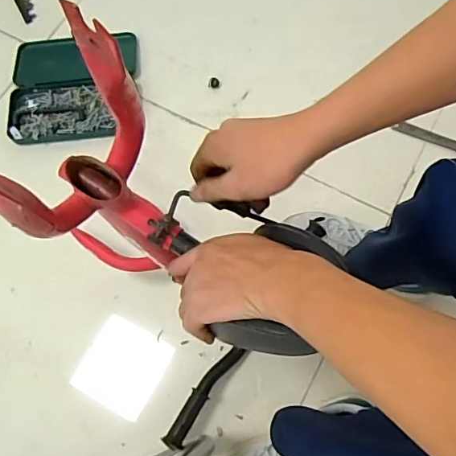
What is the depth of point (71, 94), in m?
0.950
